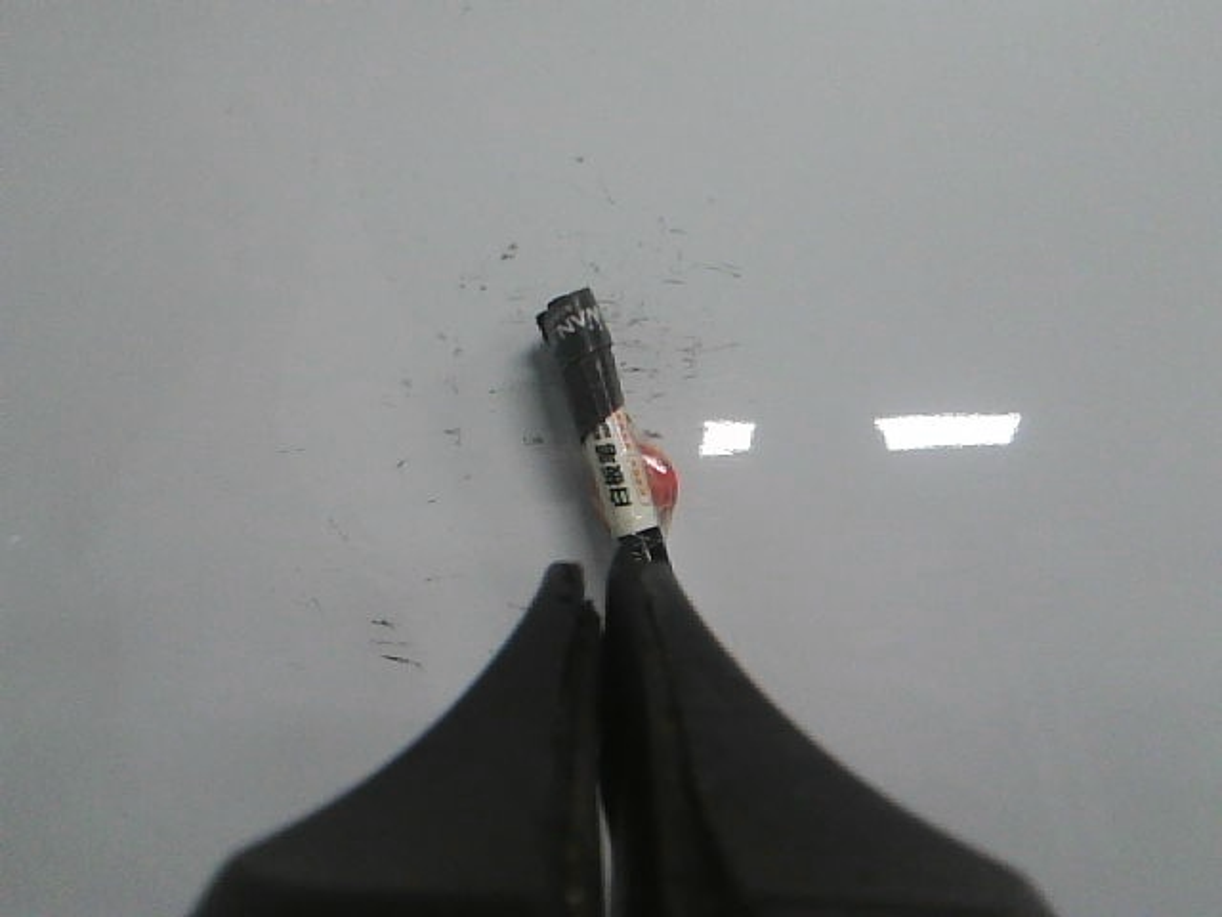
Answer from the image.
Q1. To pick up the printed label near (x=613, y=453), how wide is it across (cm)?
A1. 1.6 cm

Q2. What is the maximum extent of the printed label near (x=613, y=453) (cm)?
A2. 3.6 cm

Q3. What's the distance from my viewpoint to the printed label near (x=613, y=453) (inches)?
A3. 11.5 in

